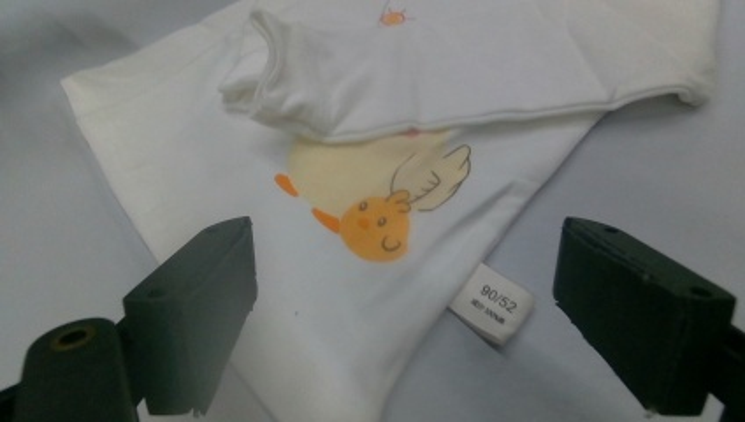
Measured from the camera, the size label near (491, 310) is 13.5 cm away.
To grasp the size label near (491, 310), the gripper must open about 2.3 cm.
